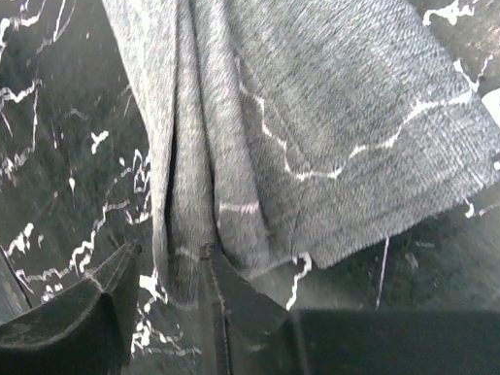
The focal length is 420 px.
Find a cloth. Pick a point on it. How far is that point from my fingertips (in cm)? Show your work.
Where the fingertips would meet: at (165, 251), depth ≈ 14.9 cm
Cloth: at (325, 134), depth ≈ 14.3 cm
Forward = object depth − fingertip depth = 14.3 − 14.9 = -0.6 cm
Right of the fingertips ≈ 5.5 cm
Down from the fingertips ≈ -4.0 cm
Straight-line distance = √(forward² + right² + down²) = √((-0.6)² + 5.5² + (-4.0)²) = 6.8 cm
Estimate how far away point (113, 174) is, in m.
0.23
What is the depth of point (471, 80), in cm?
13.1
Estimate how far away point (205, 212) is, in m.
0.15
